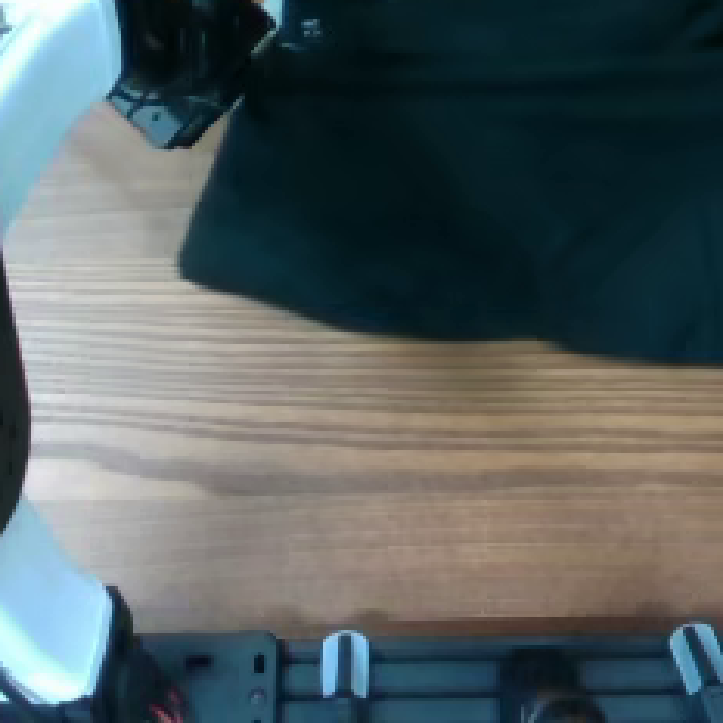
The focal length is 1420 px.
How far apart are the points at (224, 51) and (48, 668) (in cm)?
34.7
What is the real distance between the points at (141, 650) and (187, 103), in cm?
29.9
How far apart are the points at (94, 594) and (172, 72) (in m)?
0.274
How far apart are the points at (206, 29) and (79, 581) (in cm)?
30.4
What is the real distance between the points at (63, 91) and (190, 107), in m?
0.222
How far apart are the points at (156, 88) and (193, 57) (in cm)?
2.7
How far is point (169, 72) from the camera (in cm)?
77.4
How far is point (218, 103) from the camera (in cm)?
83.1
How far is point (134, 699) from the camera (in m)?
0.708
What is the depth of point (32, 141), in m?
0.564
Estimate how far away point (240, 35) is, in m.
0.816
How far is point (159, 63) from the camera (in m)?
0.752
